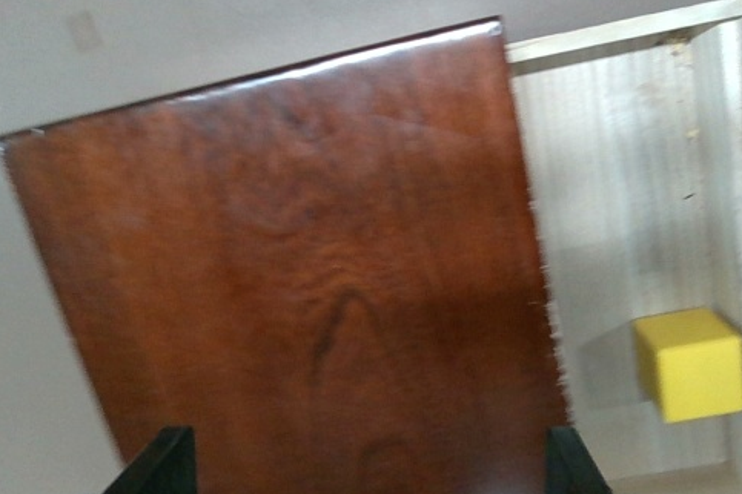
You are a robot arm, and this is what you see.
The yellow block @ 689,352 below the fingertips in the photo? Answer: No.
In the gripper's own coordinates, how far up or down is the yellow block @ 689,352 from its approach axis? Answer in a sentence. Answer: The gripper should go 3.4 cm down.
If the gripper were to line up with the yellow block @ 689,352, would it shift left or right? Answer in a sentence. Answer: For the yellow block @ 689,352, it's right.
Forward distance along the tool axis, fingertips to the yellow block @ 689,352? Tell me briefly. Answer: 18.5 cm forward.
